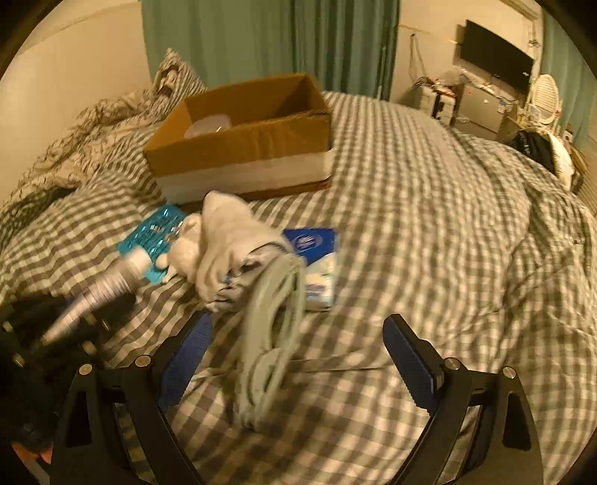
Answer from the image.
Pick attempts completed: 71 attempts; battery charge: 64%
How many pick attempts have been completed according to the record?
The record states that 71 attempts have been completed.
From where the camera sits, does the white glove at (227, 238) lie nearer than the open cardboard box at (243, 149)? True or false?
True
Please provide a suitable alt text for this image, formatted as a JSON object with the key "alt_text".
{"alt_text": "Gripper jaws in front of a checked bed cover holding a cardboard box and assorted small items"}
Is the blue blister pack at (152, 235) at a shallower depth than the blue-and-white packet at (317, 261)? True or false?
False
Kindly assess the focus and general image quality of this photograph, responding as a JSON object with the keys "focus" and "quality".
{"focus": "somewhat soft, with fine detail lacking", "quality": "moderate, with dark rounded corners"}
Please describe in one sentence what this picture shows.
A two-jawed gripper faces a bed with checked bedding, on which an open cardboard box and several small items are gathered, with a screen and a fan in the background.
